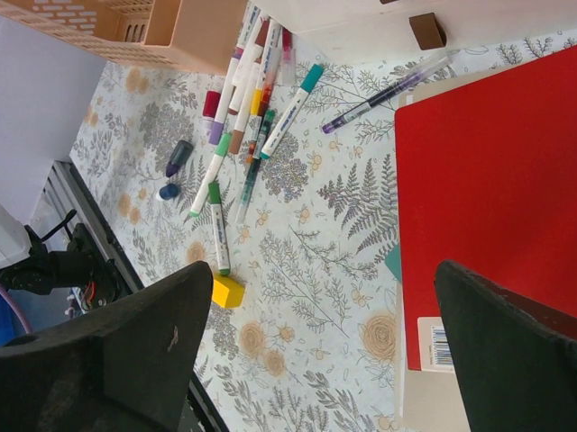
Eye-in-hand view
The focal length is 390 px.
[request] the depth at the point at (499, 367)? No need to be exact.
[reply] Roughly 90 millimetres
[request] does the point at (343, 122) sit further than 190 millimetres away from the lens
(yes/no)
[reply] Yes
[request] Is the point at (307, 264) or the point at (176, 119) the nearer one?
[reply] The point at (307, 264)
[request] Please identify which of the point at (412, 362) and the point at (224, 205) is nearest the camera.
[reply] The point at (412, 362)
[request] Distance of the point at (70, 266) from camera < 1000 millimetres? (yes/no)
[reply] Yes
